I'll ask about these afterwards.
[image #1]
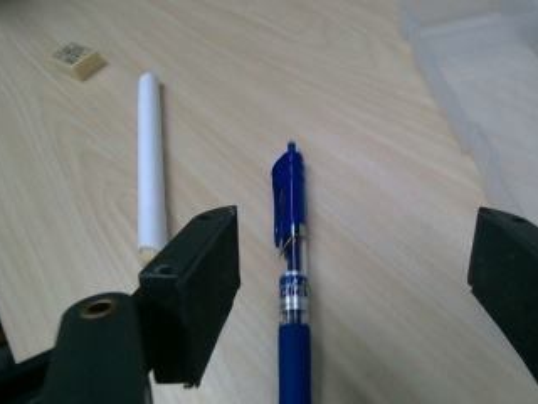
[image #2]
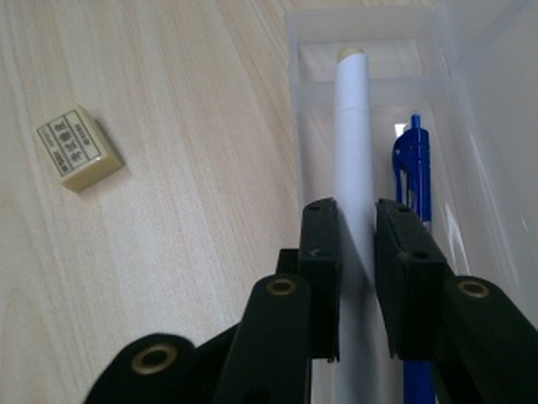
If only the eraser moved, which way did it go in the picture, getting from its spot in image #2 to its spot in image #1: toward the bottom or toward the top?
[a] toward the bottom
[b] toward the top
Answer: b
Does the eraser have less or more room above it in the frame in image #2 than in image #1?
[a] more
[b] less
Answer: a
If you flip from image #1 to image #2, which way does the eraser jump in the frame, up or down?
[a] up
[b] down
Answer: b
